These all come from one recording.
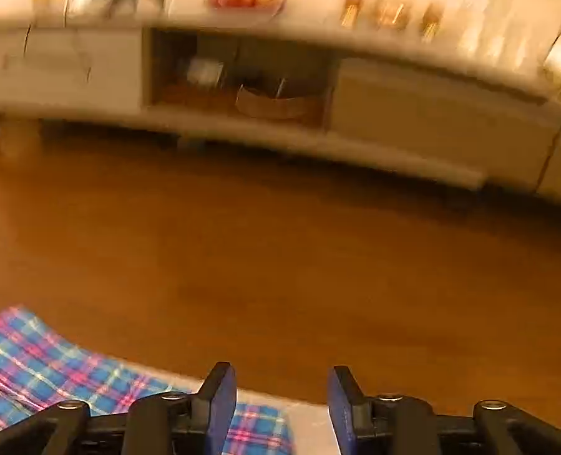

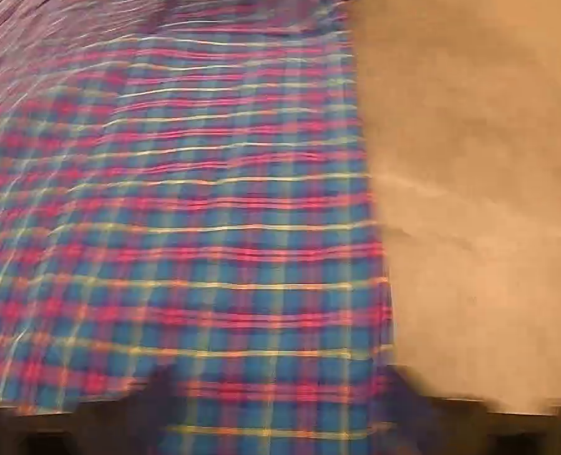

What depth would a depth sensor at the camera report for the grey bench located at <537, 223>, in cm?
Approx. 18.0 cm
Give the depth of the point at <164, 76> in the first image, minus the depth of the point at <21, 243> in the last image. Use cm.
109.7 cm
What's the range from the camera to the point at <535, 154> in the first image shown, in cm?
Approx. 117.1 cm
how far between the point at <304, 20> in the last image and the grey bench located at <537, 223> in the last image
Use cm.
Approx. 21.7 cm
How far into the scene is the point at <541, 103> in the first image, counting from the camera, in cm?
Approx. 109.9 cm
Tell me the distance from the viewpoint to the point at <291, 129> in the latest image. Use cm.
Approx. 22.8 cm
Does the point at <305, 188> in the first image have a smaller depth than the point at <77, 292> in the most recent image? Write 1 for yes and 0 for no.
0
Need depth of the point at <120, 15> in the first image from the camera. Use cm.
Approx. 112.5 cm
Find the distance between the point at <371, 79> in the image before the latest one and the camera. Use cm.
Approx. 115.4 cm
